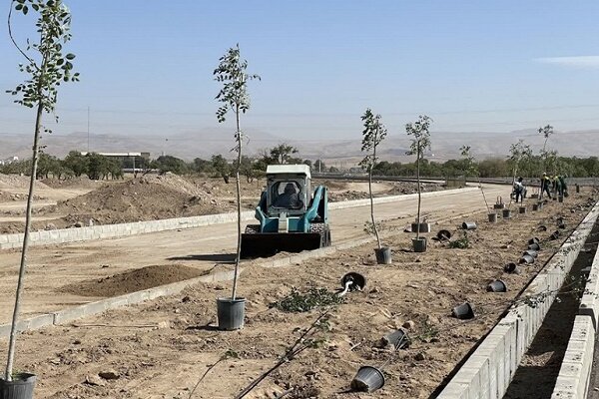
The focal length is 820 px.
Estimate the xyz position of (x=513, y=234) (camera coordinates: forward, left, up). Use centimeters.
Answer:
(2448, -637, -105)

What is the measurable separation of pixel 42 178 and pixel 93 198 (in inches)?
1465

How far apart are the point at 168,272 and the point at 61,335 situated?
5.22m

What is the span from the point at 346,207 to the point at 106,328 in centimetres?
3393

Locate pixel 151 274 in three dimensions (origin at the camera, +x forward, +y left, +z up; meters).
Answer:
(14.64, 2.64, -1.34)

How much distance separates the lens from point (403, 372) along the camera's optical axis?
7.97 meters

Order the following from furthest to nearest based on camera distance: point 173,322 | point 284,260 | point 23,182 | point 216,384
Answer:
point 23,182 → point 284,260 → point 173,322 → point 216,384

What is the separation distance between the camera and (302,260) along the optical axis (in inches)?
677

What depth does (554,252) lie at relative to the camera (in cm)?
1769

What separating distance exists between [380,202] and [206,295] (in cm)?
3697

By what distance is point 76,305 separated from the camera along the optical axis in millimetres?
12203

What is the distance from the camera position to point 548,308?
1201cm

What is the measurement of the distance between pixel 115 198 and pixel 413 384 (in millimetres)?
30518

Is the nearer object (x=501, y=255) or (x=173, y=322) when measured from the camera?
(x=173, y=322)

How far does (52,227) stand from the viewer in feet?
90.6

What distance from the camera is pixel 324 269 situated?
15805 millimetres

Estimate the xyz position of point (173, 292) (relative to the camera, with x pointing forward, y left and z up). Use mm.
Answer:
(12680, 1946, -1438)

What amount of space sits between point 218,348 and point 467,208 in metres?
35.6

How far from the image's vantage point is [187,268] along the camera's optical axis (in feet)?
51.1

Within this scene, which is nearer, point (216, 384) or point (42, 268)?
point (216, 384)

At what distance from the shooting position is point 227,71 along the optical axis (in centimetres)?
1045

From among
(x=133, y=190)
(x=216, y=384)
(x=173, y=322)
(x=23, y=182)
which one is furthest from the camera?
(x=23, y=182)

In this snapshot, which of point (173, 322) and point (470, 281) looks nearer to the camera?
point (173, 322)
